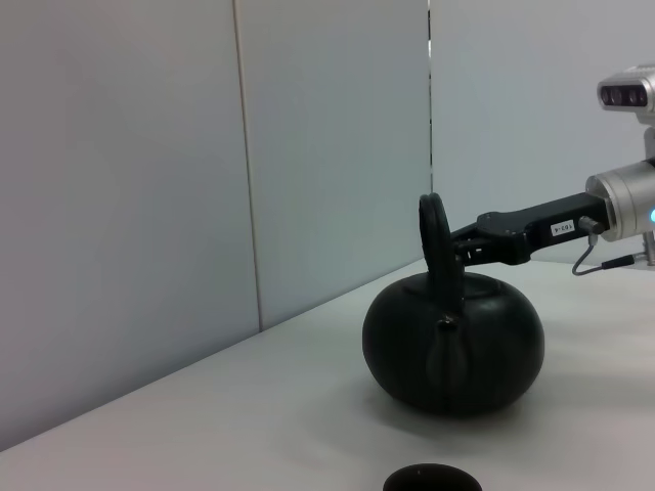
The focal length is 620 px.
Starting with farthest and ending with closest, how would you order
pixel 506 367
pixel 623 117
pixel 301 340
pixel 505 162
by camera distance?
pixel 505 162 → pixel 623 117 → pixel 301 340 → pixel 506 367

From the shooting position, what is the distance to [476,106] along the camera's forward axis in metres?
0.885

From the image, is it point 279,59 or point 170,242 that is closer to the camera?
point 170,242

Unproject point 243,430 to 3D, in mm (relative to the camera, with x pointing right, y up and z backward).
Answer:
(-56, -132, -453)

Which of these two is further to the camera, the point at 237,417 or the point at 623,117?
the point at 623,117

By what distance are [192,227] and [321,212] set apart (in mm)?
195

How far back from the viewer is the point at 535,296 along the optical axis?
2.340 feet

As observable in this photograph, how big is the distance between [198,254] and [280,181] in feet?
0.440

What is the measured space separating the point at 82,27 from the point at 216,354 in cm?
31.1

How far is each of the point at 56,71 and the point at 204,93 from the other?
0.142 metres

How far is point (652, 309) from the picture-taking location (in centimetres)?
64.0

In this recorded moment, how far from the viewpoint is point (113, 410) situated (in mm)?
502

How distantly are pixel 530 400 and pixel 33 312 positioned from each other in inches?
14.86

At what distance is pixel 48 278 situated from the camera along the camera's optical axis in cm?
48.1

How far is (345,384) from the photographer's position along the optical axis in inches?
20.37

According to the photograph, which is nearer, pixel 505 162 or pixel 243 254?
pixel 243 254

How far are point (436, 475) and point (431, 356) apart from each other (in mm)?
92

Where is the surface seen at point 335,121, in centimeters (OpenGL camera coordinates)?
(1.7, 15.0, -73.9)

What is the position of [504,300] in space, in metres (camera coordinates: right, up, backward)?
(0.129, -0.037, -0.441)

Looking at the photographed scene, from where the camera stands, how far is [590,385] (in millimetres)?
483

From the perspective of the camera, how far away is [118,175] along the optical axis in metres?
0.518

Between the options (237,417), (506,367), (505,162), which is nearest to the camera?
(506,367)

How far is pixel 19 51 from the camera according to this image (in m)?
0.447
